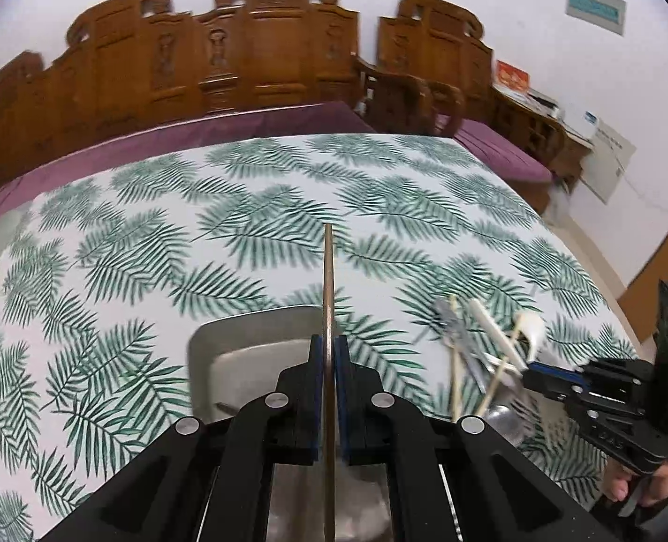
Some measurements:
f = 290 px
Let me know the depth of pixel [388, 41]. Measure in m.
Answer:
0.990
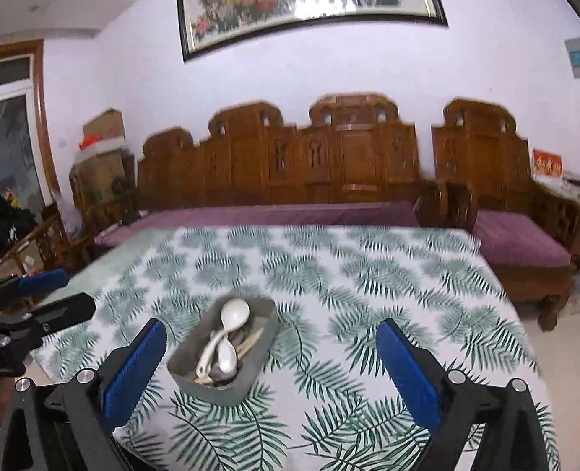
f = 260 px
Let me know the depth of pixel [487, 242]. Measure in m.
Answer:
0.799
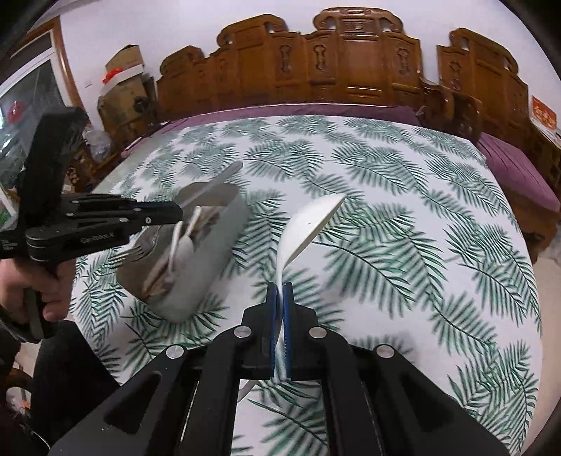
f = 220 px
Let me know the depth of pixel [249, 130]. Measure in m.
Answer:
0.607
